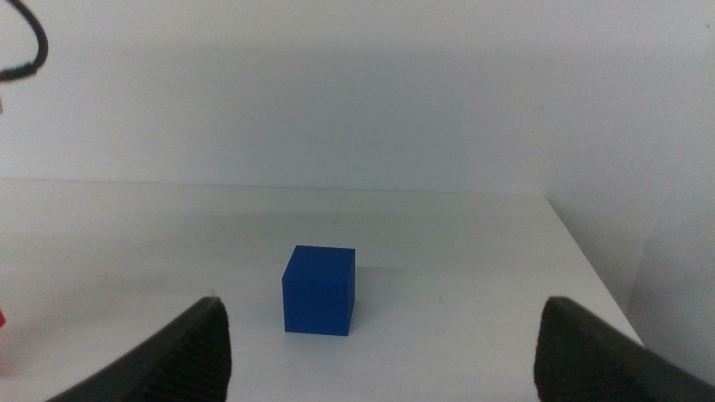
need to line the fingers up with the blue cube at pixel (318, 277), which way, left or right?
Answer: left
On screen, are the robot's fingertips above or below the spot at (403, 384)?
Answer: above
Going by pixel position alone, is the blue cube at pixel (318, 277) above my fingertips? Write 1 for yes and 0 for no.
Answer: 1
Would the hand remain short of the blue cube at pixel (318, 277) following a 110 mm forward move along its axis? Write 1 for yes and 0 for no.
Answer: 1
